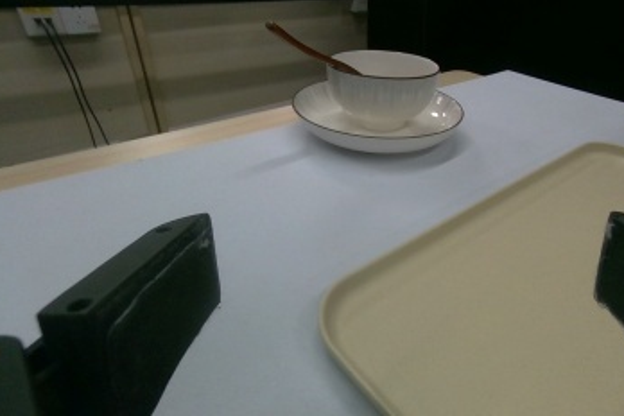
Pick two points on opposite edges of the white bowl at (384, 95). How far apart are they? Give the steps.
Physical size ≈ 10.3 cm
Edges: (329, 90), (434, 90)
Size in the image = 434 - 329 = 105 px
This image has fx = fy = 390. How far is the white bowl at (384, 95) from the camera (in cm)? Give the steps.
Distance from the camera = focal length × physical size / size in the image = 390 × 10.3 / 105 = 38.3 cm
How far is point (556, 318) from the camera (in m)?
0.216
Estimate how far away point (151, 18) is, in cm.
126.1
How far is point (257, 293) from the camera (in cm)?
22.4
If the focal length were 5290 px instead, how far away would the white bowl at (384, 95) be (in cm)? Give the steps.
Distance from the camera = focal length × physical size / size in the image = 5290 × 10.3 / 105 = 518.9 cm
